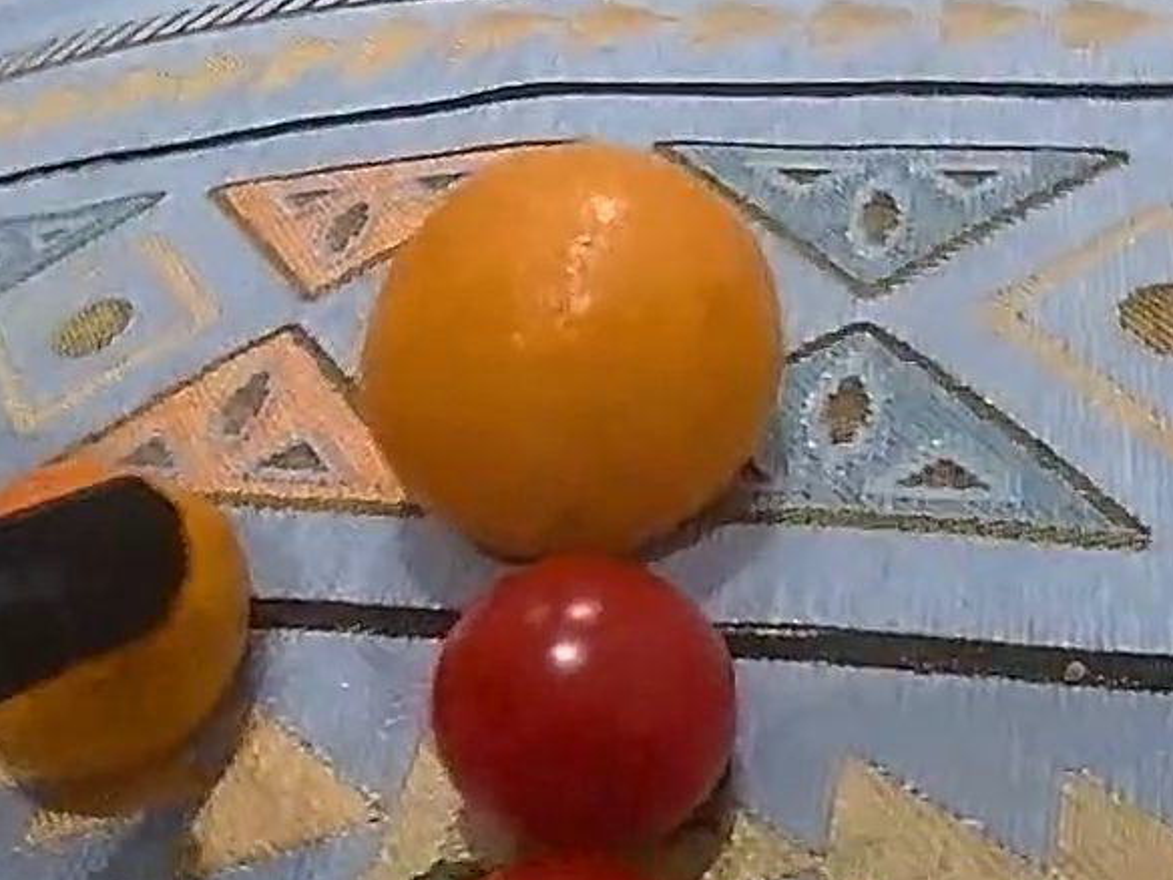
- Consider two statements: the small orange at x=99, y=734 is to the right of the red tomato at x=579, y=698, and the small orange at x=99, y=734 is to the left of the red tomato at x=579, y=698. Which statement holds, the second claim or the first claim?
- the second claim
- To pan the camera from the small orange at x=99, y=734 toward the large orange at x=579, y=334, which way should it turn, right or left?
- right
- If this picture were rotated 90 degrees counterclockwise, which of the small orange at x=99, y=734 or the large orange at x=579, y=334 would be further left?
- the large orange
